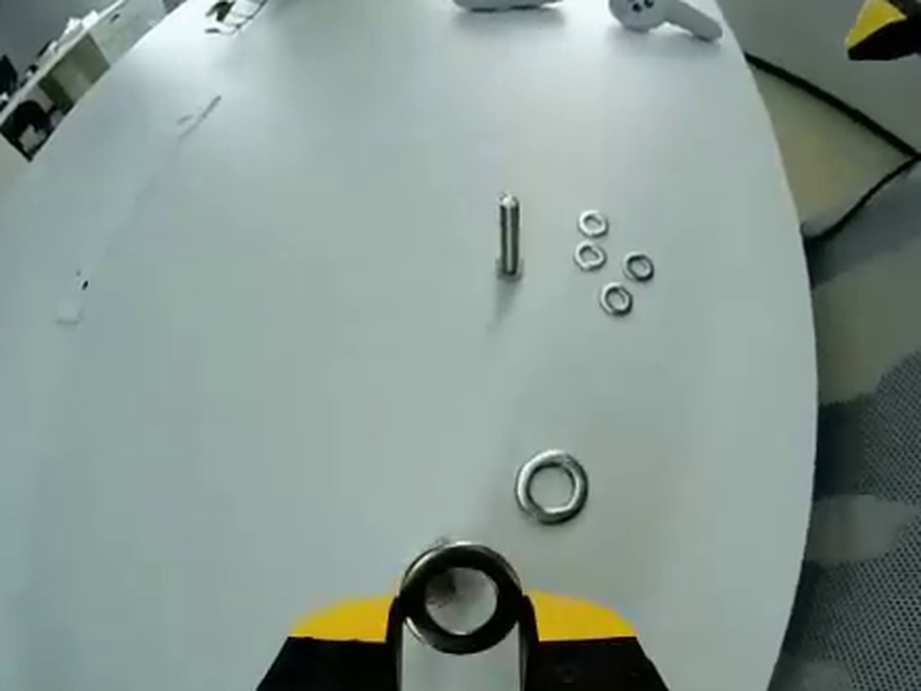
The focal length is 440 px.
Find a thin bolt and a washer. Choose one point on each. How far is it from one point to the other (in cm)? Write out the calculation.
Thin bolt: pixel (508, 268), depth ≈ 23.8 cm
Washer: pixel (554, 458), depth ≈ 21.3 cm
Offset across the image ≈ 10.4 cm
Depth offset = 23.8 - 21.3 = 2.5 cm
Straight-line distance = √(offset across the image² + depth offset²) = √(10.4² + 2.5²) = 10.7 cm
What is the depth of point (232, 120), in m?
0.34
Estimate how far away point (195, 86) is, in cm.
38.4
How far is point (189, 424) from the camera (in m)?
0.24
